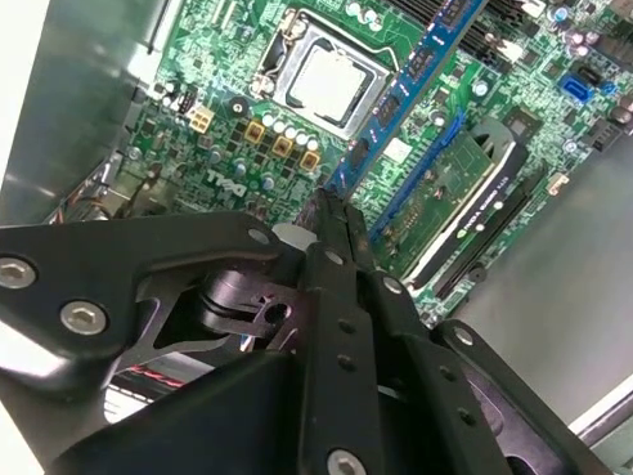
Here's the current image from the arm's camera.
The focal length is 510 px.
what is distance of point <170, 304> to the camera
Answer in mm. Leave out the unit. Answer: 102
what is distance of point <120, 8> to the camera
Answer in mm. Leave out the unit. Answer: 207
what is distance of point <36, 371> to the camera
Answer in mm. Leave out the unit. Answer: 68
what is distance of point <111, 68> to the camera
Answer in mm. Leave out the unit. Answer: 234
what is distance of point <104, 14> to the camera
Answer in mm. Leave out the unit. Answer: 192
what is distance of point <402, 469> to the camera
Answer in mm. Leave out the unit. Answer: 79
